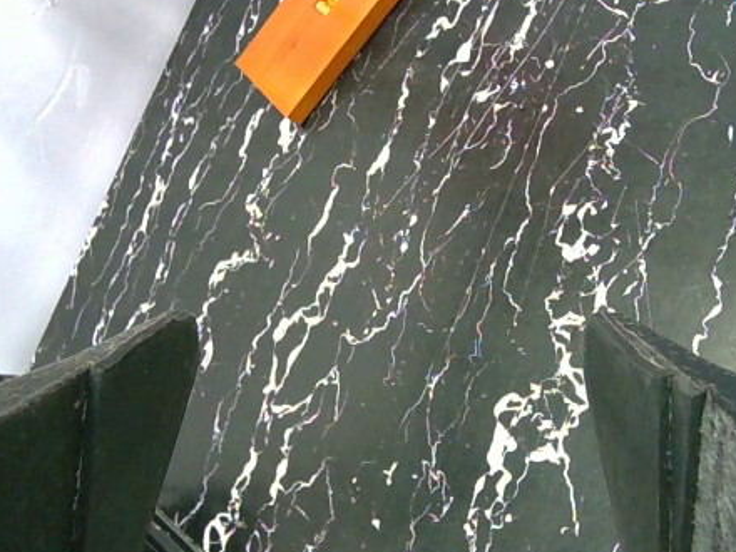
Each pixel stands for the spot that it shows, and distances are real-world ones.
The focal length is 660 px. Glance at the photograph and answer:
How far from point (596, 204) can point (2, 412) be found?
0.387 metres

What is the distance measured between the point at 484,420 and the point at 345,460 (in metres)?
0.114

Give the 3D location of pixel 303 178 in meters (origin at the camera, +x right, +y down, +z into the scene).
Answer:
(-0.056, -0.088, 0.592)

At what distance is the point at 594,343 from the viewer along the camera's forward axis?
5.48 inches

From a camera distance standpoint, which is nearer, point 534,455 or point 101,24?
point 534,455

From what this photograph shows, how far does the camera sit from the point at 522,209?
44.8 centimetres

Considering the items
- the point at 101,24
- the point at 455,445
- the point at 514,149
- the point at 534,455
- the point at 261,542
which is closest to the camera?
the point at 534,455

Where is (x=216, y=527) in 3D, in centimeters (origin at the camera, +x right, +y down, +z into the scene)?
(-11.9, 20.0, 54.1)

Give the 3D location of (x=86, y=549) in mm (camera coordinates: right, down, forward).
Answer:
(-42, 41, 103)

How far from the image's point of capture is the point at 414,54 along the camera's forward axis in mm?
552

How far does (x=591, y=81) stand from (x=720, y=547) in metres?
0.412

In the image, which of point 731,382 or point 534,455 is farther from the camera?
point 534,455

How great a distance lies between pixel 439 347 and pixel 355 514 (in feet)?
0.425

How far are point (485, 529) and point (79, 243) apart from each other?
599 mm

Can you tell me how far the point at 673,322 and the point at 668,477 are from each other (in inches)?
11.75

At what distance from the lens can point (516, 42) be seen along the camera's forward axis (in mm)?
490

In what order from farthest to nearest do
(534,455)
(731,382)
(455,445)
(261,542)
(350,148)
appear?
1. (350,148)
2. (261,542)
3. (455,445)
4. (534,455)
5. (731,382)

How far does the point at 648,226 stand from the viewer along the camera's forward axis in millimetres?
392

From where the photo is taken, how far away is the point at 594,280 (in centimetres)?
40.4

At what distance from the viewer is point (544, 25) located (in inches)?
18.82

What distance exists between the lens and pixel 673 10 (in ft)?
1.371

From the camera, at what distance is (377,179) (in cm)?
53.8

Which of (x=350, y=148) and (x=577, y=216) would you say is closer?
(x=577, y=216)
